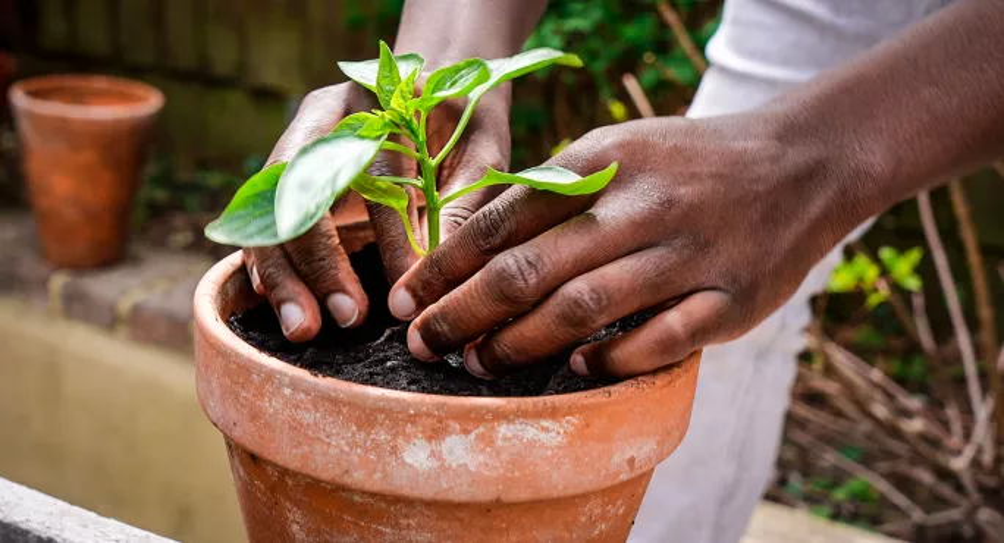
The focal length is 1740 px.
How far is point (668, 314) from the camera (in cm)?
70.4
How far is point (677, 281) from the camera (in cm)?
70.4
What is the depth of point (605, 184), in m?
0.693
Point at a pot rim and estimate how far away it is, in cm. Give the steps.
Pixel: (397, 396)
Opposite edges: (198, 326), (661, 379)
Size in pixels = √((661 − 198)² + (379 − 326)²) = 466 px
Physical size ≈ 18.2 cm
Depth = focal length × physical size / size in pixels = 1740 × 18.2 / 466 = 68.0 cm
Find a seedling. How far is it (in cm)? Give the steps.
Pixel: (370, 132)
Opposite edges: (206, 229), (579, 65)
Size in pixels = √((579 − 206)² + (229 − 65)²) = 407 px
Physical size ≈ 16.0 cm
Depth = focal length × physical size / size in pixels = 1740 × 16.0 / 407 = 68.4 cm
